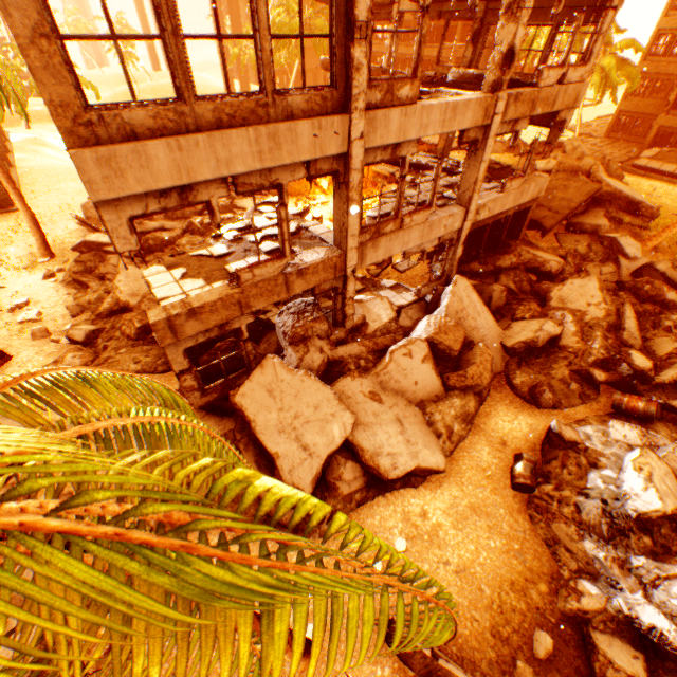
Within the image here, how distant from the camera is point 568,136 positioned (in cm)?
3597

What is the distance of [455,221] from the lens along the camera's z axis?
1103cm

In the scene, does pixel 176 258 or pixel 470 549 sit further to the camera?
pixel 176 258

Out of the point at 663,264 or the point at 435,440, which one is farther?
the point at 663,264

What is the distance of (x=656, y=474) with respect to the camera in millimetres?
7137

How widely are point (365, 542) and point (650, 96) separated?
54527 millimetres

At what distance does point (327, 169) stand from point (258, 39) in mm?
2427

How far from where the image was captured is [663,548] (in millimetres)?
6922

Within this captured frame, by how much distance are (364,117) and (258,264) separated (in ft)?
12.2

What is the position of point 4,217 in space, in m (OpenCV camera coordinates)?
(-20.32, -7.37, 20.61)

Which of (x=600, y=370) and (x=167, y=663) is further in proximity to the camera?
(x=600, y=370)

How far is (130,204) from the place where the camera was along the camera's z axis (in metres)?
5.41

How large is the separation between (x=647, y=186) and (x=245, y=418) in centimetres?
2961

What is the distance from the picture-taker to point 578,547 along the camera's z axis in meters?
7.35

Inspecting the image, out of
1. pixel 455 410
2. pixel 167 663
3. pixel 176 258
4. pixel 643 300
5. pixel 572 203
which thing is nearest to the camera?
pixel 167 663

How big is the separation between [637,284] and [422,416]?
9043 mm

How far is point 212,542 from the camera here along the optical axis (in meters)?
7.86

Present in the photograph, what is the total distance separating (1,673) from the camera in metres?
0.77

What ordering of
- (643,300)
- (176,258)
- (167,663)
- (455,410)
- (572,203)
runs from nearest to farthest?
(167,663), (176,258), (455,410), (643,300), (572,203)

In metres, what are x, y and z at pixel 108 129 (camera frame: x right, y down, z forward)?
(-3.25, -2.95, 4.78)

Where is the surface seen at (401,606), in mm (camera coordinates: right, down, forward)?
(360, 1533, 1935)

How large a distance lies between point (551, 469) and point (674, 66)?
138 feet

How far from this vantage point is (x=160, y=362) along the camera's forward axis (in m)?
11.0
